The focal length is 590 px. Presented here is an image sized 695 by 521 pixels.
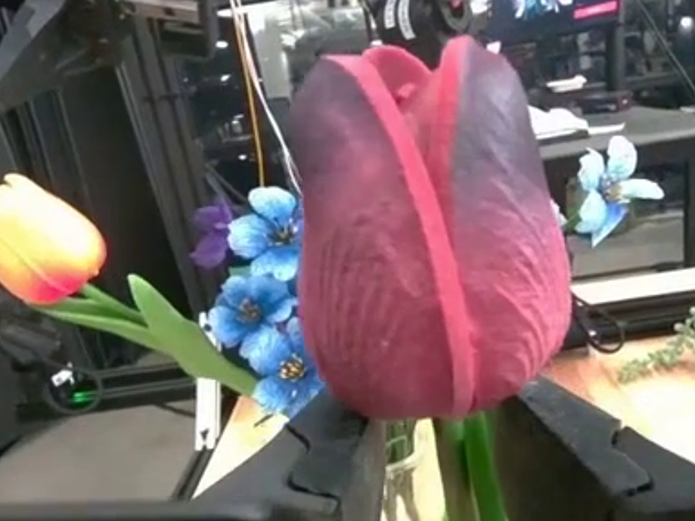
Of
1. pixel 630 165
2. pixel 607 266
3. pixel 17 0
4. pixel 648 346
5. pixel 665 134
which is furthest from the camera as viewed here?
pixel 607 266

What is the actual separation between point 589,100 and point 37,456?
7.315ft

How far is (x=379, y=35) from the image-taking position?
533mm

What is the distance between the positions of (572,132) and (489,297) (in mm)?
1201

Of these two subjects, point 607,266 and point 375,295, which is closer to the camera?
point 375,295

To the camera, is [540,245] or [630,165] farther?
[630,165]

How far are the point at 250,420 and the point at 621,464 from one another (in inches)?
24.20

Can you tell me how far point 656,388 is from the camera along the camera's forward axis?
0.556 metres

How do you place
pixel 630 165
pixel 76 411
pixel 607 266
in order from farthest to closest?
pixel 607 266 → pixel 76 411 → pixel 630 165

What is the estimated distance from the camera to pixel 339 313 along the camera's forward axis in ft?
0.251

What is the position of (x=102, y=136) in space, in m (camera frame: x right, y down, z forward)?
(-1.056, -0.535, 2.630)

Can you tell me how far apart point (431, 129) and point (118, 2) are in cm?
28.9

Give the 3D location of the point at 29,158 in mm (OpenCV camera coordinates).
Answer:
(-1297, -417, 2504)

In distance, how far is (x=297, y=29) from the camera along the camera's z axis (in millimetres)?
3598

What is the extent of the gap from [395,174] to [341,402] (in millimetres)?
33

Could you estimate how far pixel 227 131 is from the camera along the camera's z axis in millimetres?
3696

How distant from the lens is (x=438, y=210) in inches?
2.79

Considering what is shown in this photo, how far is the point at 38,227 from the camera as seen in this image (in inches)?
7.96

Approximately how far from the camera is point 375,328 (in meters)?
0.074

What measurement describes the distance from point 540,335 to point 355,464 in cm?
2.9

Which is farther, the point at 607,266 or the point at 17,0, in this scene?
the point at 607,266

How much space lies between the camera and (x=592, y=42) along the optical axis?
1.157 m

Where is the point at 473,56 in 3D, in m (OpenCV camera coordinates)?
(0.017, -0.027, 0.079)
